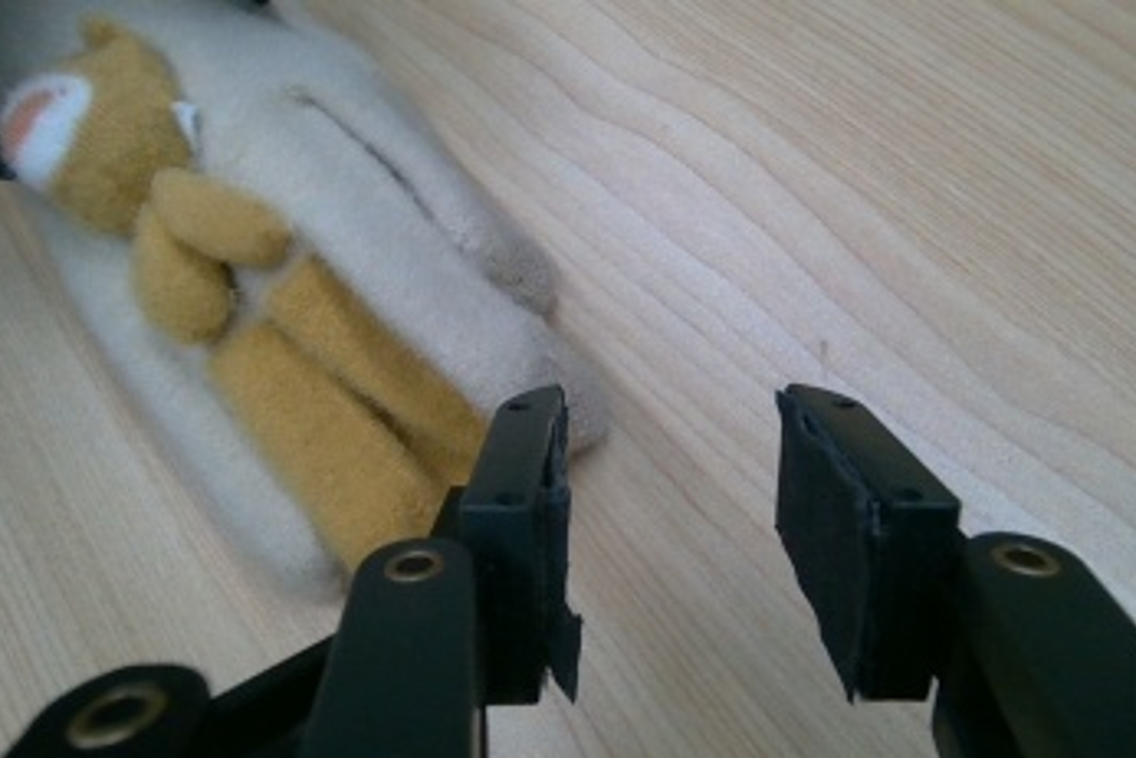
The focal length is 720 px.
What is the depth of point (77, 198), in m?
0.143
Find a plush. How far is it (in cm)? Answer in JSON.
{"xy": [310, 287], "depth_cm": 14.5}
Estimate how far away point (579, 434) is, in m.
0.157
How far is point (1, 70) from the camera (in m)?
0.162
